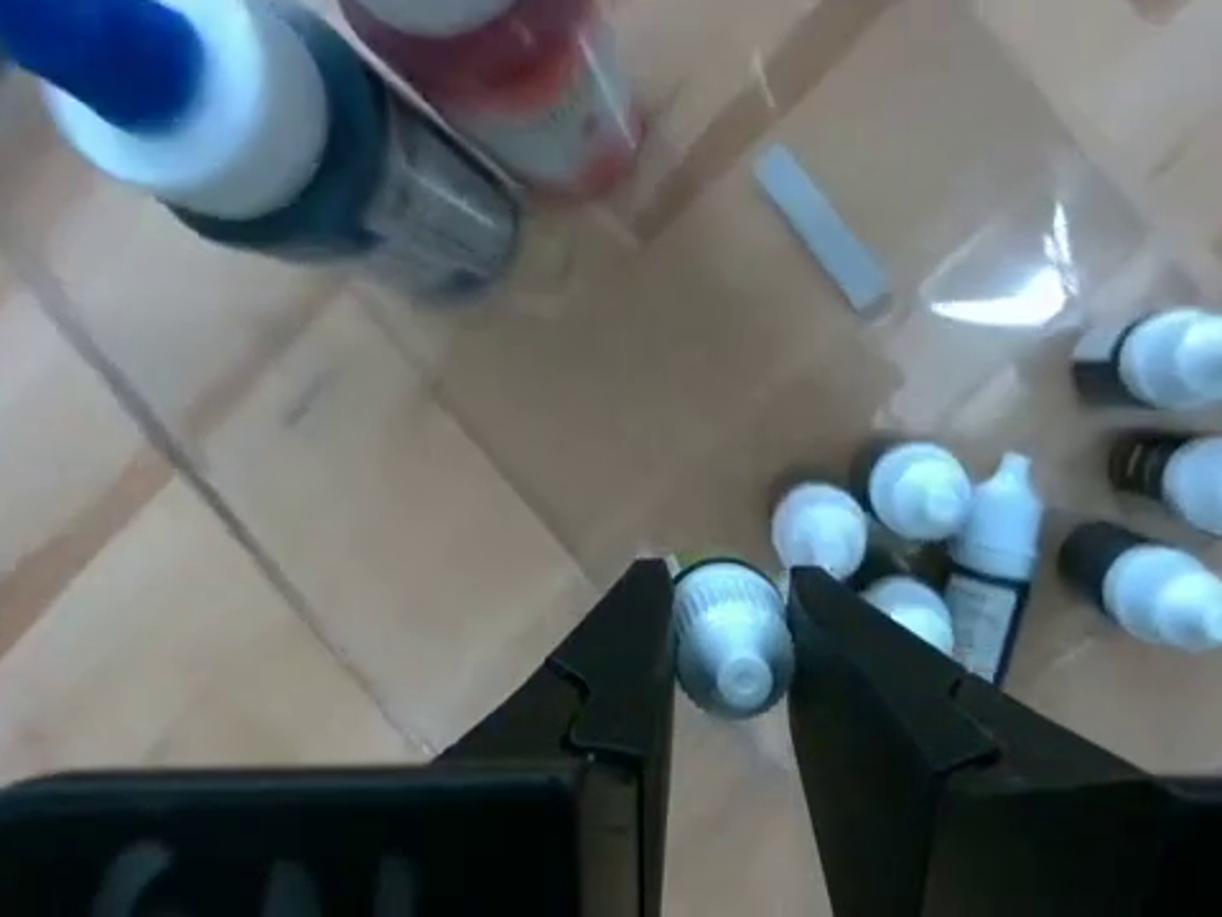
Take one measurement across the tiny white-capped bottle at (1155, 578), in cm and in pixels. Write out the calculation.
Actual span ≈ 1.7 cm
Edges: (1130, 630), (1171, 548)
Span in pixels = √((1171 - 1130)² + (630 - 548)²) = 92 px
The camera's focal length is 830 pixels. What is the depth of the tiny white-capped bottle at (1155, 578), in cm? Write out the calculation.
Depth = focal length · actual span / span in pixels = 830 · 1.7 / 92 = 15.3 cm
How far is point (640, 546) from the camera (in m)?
0.197
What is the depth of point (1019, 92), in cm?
18.1
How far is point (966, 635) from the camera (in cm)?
17.1
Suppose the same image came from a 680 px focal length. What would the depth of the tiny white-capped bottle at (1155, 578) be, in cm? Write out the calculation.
Depth = focal length · actual span / span in pixels = 680 · 1.7 / 92 = 12.6 cm
